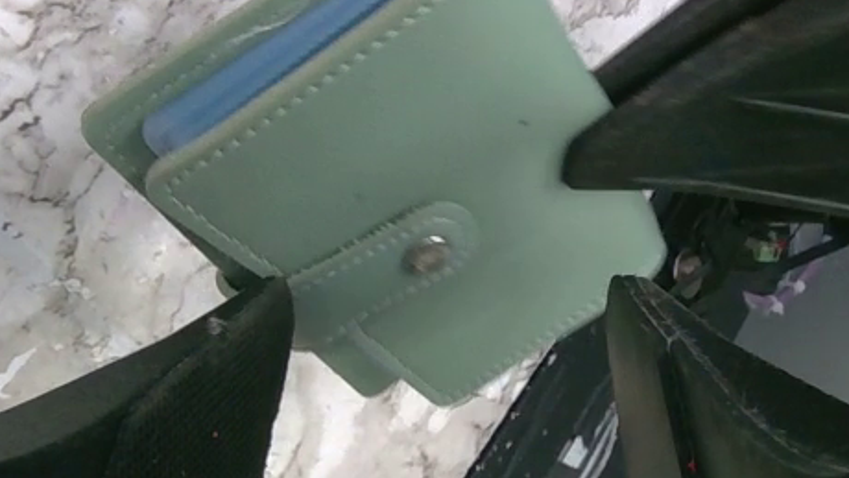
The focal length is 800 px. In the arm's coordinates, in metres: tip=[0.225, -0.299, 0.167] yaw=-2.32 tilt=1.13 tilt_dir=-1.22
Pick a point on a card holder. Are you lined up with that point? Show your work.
Card holder: at (368, 187)
Going straight down, the gripper lands at: (392, 288)
Gap right in the image: about -0.011 m
Gap up in the image: about 0.020 m
Image right, in the arm's axes = (cos(yaw), sin(yaw)) = (cos(-2.32), sin(-2.32)) = (-0.681, -0.732)
Image up, in the arm's axes = (-sin(yaw), cos(yaw)) = (0.732, -0.681)
Move = gap right * image right + gap up * image up = -0.011 * (-0.681, -0.732) + 0.020 * (0.732, -0.681) = (0.022, -0.006) m
Goal = tip + move = (0.225, -0.299) + (0.022, -0.006) = (0.247, -0.305) m
Distance to move = sqrt(0.022^2 + (-0.006)^2) = 0.023 m
Lined up (within 0.02 m)? 0.023 >= 0.02, so no
